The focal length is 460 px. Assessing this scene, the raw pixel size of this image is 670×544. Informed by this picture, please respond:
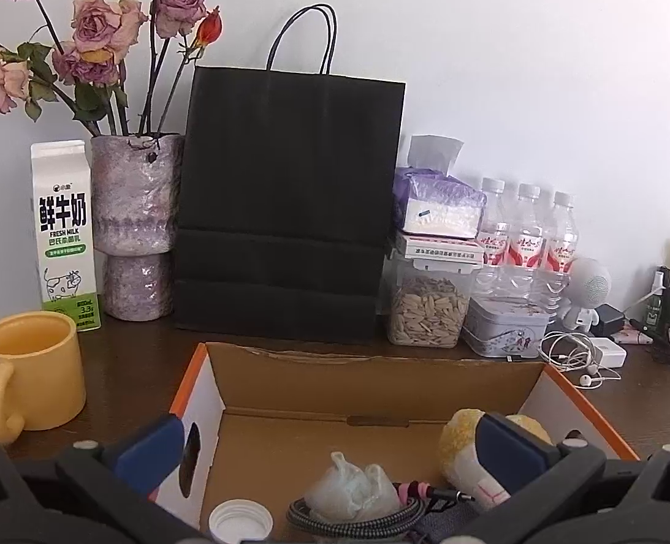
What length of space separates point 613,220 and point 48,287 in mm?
848

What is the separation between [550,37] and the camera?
58.6cm

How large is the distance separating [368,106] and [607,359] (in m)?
0.472

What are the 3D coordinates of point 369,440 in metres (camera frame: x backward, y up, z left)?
(-0.382, -0.147, -0.031)

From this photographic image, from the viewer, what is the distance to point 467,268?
21.26 inches

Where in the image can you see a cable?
(364, 527)

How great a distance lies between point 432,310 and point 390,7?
0.425m

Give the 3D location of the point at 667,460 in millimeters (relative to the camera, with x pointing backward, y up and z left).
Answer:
(-71, -38, -70)

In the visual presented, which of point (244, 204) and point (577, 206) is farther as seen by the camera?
point (577, 206)

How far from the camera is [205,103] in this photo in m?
0.497

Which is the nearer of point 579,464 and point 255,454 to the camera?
point 579,464

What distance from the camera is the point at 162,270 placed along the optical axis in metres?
0.562

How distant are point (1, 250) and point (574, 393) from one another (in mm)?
822

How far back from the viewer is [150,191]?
509mm

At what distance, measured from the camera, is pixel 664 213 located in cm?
68.1

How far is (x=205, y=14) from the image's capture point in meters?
0.416

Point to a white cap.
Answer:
[242,521]

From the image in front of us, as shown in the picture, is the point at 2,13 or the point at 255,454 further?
the point at 2,13

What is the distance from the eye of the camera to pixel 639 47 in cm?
59.2
